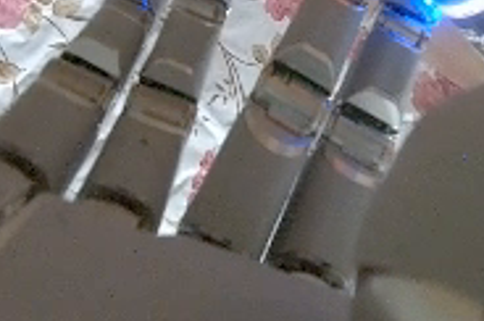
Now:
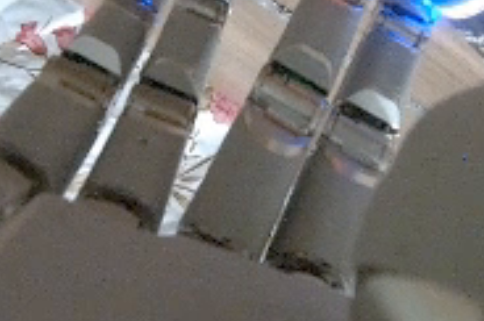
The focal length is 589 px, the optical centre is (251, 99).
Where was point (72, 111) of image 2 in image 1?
on the gripper
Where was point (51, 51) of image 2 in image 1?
out of view
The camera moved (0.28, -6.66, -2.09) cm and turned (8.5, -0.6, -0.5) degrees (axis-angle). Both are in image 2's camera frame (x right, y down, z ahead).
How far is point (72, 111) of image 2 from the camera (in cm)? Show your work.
Match in image 1: it moves with the camera, so can't triangulate
Depth by eye ≈ 11.2 cm
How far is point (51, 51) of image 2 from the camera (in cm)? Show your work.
Match in image 1: out of view, so can't triangulate
Depth by eye ≈ 49.6 cm
